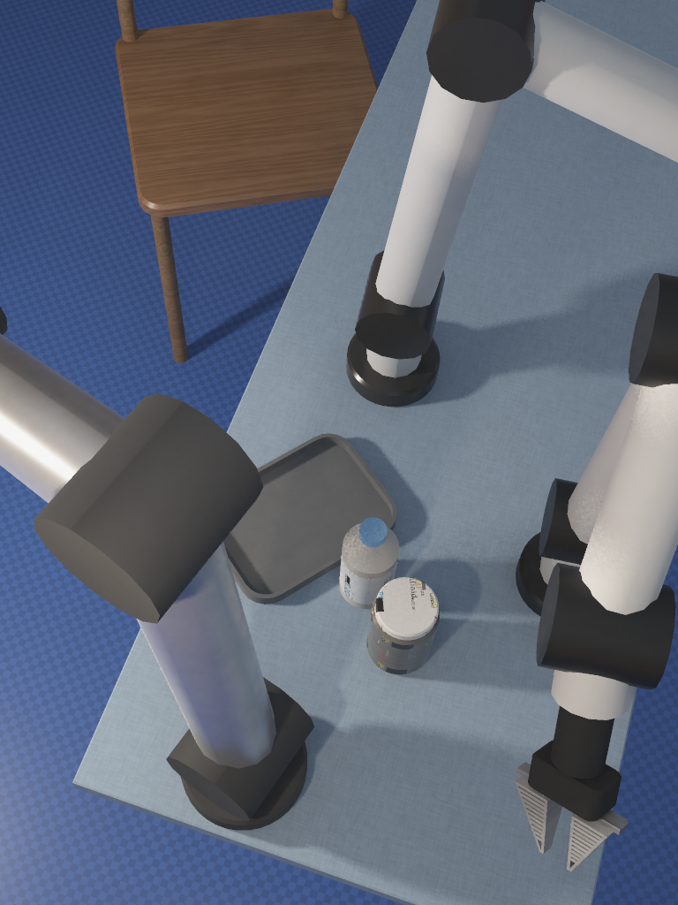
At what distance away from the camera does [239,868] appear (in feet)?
5.978

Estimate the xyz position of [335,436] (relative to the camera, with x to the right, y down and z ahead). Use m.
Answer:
(-0.004, -0.021, 1.466)

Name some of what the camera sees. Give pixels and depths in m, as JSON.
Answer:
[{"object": "bottle", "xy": [367, 561], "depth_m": 1.274}]

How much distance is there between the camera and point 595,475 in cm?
111.0

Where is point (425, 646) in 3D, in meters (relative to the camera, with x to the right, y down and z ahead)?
(0.094, 0.212, 1.269)

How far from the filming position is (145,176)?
1.904 m

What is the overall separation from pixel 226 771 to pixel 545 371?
70.4 cm

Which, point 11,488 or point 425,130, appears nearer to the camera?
point 425,130

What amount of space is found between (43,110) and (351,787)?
1.860m

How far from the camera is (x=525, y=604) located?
4.540ft

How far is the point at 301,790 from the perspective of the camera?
1.257m

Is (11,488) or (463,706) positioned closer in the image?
(463,706)

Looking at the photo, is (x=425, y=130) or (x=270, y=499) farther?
(x=270, y=499)

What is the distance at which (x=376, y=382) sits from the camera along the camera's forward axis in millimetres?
1487

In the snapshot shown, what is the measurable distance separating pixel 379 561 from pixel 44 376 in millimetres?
535

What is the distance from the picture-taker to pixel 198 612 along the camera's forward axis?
84.3 cm

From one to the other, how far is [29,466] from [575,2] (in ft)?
4.778

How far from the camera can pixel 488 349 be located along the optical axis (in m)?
1.560
